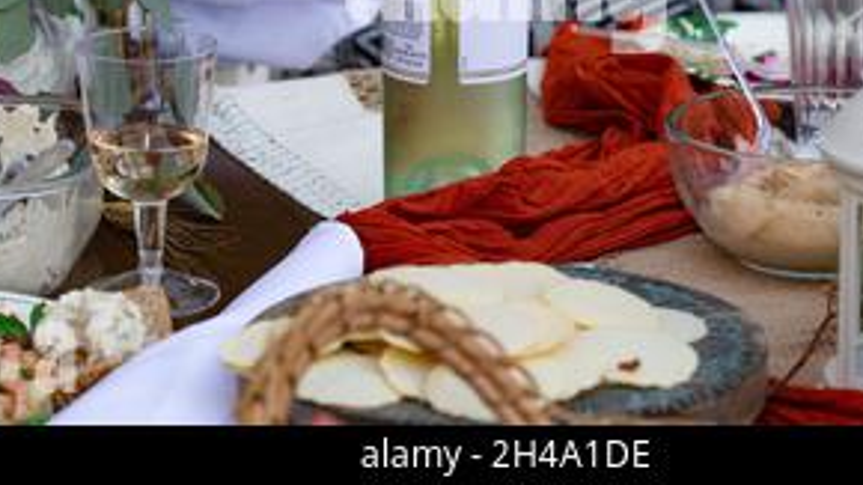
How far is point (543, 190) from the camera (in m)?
1.772
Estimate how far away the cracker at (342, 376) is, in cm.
145.4
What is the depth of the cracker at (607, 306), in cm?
154.2
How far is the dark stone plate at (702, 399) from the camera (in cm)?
147.9
